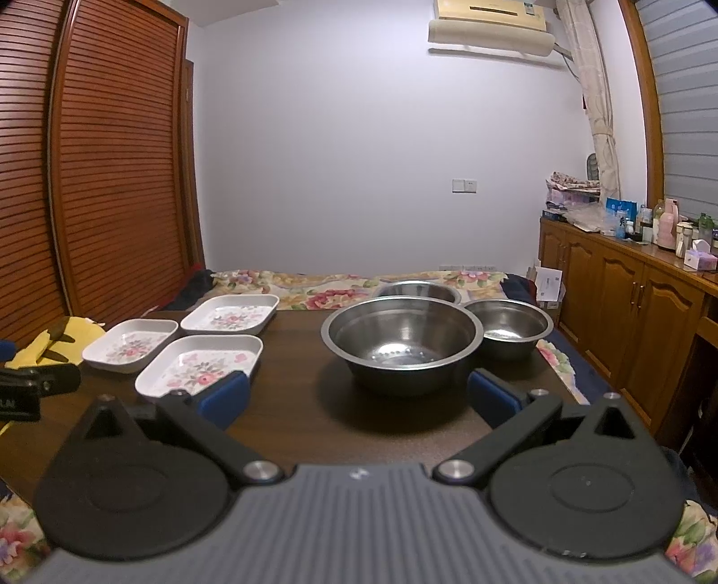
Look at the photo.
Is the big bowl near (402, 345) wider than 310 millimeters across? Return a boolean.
False
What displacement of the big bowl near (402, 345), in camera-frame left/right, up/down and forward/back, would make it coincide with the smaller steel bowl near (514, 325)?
Right 163 millimeters, up 22 millimeters and forward 12 millimeters.
